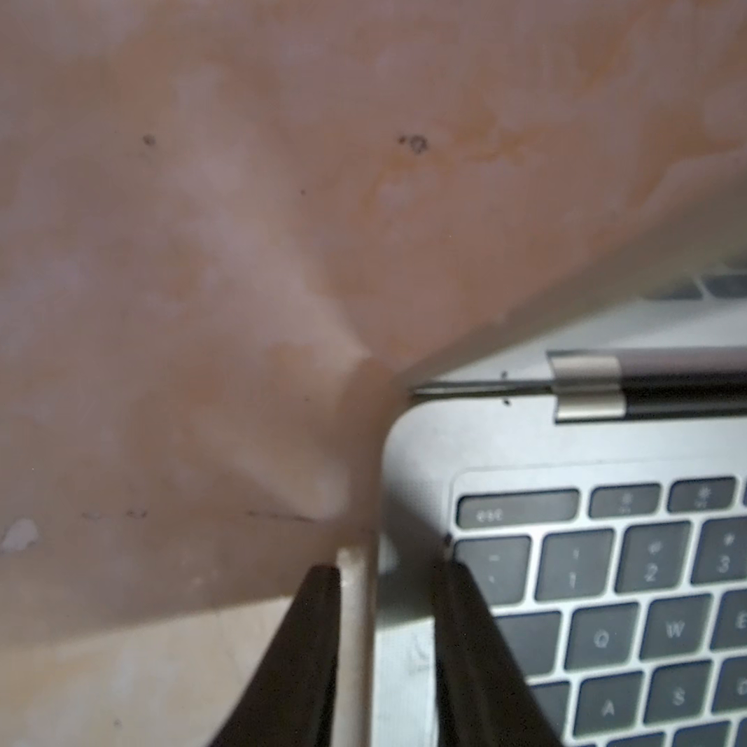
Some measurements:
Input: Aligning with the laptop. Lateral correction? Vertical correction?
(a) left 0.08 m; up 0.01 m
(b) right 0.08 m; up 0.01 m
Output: b
